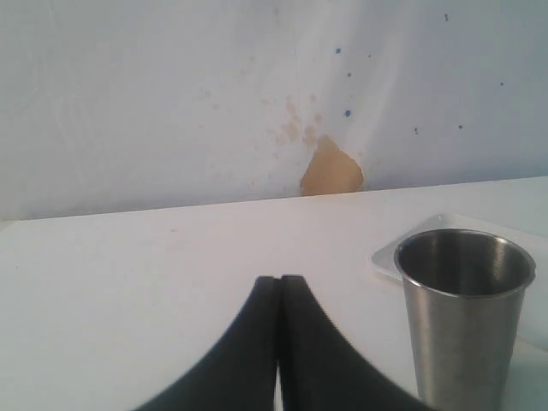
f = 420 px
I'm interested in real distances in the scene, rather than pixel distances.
Pixel (277,236) is how far from pixel (19,227)?
Answer: approx. 0.516 meters
the depth at pixel (19,227)?
Answer: approx. 0.804 meters
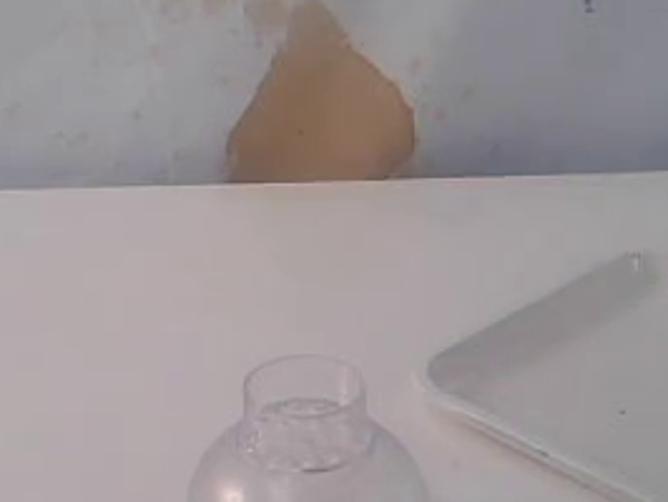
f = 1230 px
Pixel (661,154) is how far from pixel (375,217)?
Answer: approx. 0.197 meters
the depth at pixel (76,159)?
Answer: approx. 0.770 meters
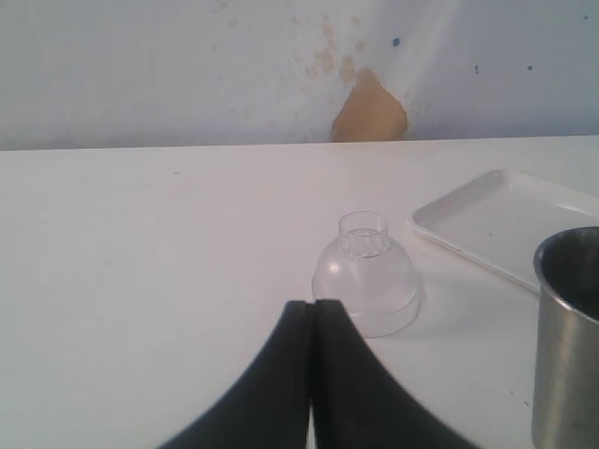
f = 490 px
Pixel (77,429) is how far from pixel (0,150)?
Answer: approx. 0.659 meters
the depth at pixel (0,150)?
Answer: approx. 0.831 meters
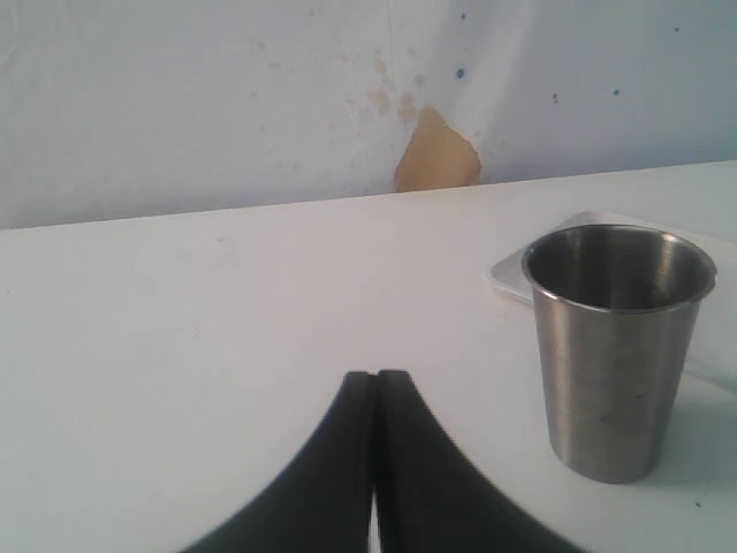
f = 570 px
Pixel (363,516) is how far from pixel (67,532)?
Answer: approx. 0.347 meters
the depth at pixel (602,417)?
Answer: approx. 0.294 meters
